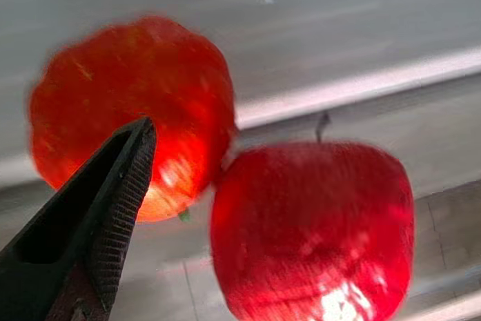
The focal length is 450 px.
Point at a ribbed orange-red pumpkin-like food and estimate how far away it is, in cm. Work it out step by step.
Pixel: (129, 101)
Endpoints: (41, 76), (228, 149)
Apparent span = sqrt((228 - 41)**2 + (149 - 76)**2) = 201 px
Actual span ~ 7.2 cm
Depth = focal length * actual span / apparent span = 450 * 7.2 / 201 = 16.1 cm
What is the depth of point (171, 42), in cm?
16.2
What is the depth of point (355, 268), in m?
0.136
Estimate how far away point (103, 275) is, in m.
0.084
